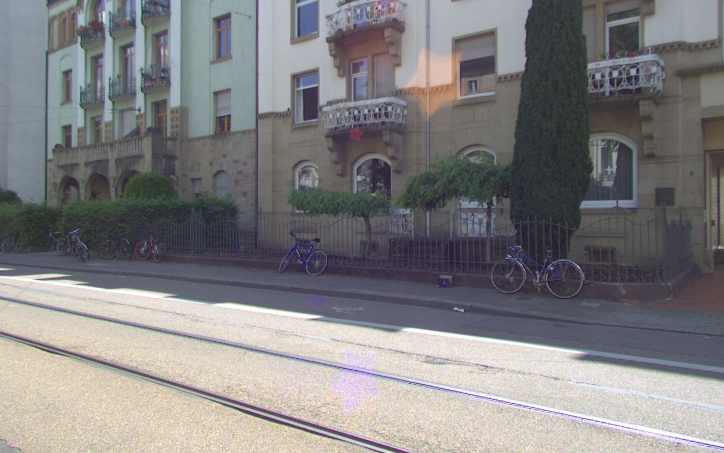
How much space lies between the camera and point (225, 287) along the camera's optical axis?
1297 cm

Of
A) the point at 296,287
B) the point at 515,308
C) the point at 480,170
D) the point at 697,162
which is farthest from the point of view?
the point at 697,162

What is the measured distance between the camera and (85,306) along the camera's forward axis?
9.59 meters

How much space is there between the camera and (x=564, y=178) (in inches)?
443

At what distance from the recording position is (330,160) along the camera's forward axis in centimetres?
2128

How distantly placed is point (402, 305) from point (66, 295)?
6856mm

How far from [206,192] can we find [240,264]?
11053 millimetres

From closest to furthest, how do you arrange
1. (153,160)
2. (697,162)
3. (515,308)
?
(515,308) → (697,162) → (153,160)

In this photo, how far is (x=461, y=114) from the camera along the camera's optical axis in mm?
18602

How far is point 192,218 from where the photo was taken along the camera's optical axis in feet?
63.6

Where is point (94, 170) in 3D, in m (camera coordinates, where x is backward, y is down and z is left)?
(-27.92, -2.80, 13.82)

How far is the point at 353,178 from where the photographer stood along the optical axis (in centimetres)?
2091

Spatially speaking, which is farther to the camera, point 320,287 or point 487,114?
point 487,114

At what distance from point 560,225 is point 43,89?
41676mm

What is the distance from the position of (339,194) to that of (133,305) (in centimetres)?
837

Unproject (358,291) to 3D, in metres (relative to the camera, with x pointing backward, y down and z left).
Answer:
(-11.45, 1.29, 0.08)

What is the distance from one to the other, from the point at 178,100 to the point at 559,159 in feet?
66.9

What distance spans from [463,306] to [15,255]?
22.0 m

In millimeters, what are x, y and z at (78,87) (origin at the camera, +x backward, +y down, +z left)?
(-32055, -8026, 16912)

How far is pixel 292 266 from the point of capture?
14.7 metres

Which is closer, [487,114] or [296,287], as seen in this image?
[296,287]

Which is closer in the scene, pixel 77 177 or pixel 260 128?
pixel 260 128

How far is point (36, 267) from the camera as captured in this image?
703 inches
